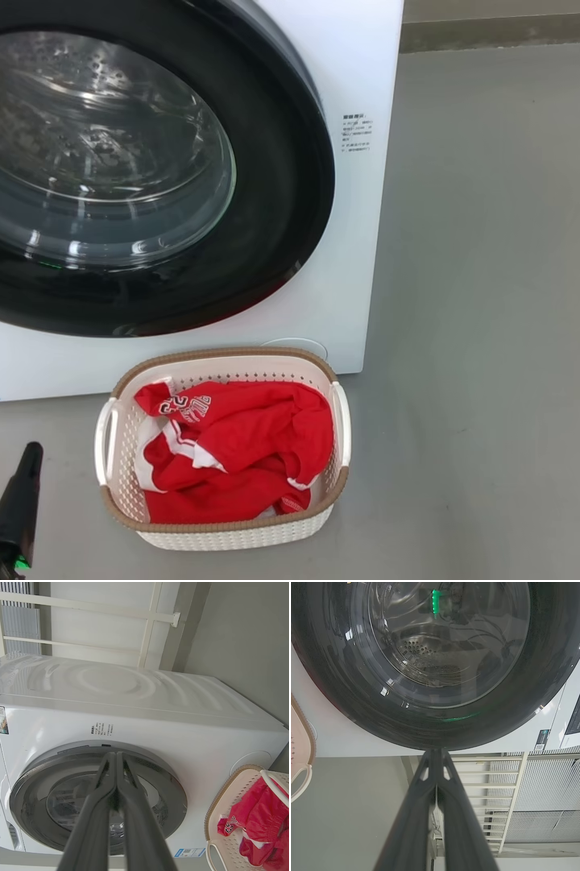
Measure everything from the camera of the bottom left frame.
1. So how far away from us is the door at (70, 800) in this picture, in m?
approx. 0.557 meters
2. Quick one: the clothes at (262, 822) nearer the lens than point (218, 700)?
yep
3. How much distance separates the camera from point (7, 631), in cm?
approx. 98.7 centimeters
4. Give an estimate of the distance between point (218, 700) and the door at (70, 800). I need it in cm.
approx. 52.1 centimeters
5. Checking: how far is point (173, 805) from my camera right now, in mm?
approx. 533 millimeters
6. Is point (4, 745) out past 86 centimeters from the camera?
nope
